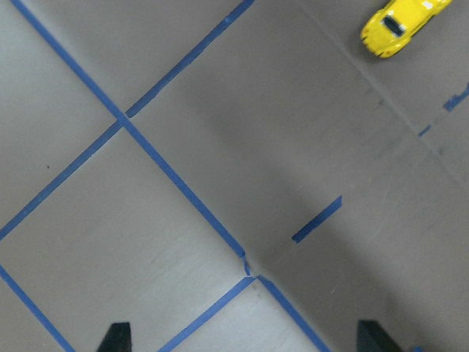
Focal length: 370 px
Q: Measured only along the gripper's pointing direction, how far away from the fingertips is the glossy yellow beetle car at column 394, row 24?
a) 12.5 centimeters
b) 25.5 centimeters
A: b
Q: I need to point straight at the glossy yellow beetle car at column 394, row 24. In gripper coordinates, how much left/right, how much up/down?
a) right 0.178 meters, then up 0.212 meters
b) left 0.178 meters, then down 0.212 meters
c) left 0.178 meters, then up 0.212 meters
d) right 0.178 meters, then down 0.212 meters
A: a
